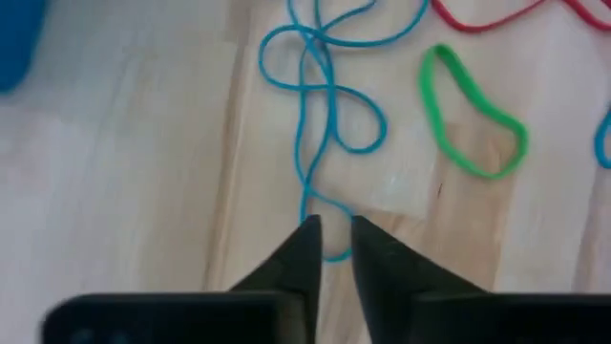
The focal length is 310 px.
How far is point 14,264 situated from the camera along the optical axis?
0.140m

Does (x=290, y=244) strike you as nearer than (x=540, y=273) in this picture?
Yes

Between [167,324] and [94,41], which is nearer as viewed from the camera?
[167,324]

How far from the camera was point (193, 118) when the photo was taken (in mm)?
144

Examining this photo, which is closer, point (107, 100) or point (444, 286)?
point (444, 286)

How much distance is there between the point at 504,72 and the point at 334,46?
0.285 feet

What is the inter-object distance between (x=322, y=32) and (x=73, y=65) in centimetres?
11.5

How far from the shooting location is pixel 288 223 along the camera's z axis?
149 mm

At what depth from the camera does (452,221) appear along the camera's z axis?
0.155 m

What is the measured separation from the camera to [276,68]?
14.5 centimetres

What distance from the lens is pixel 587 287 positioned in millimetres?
162

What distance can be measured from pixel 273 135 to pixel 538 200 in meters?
0.140

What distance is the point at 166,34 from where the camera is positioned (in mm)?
141

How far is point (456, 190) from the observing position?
0.506 feet

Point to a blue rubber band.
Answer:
(320,105)

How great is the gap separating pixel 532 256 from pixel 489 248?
0.024 m

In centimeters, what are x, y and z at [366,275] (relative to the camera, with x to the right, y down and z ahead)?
(1.6, 2.7, 8.4)

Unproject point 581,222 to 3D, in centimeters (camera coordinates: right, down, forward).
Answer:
(14.4, 2.5, 16.0)
